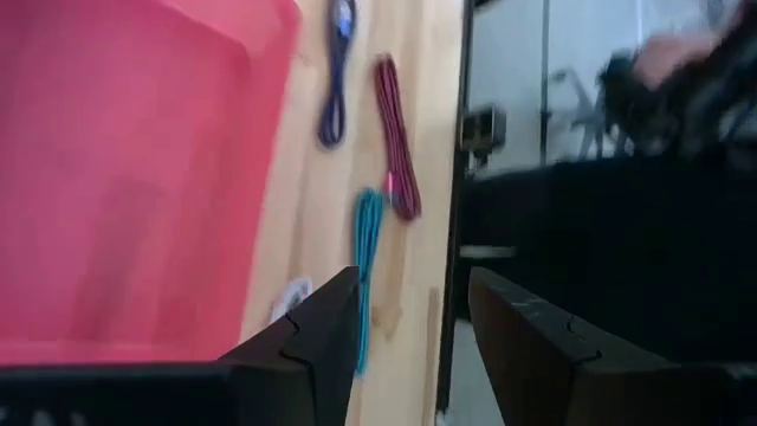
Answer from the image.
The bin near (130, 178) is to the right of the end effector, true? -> No
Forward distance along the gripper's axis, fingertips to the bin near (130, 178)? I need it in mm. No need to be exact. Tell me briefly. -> 128 millimetres along the approach axis.
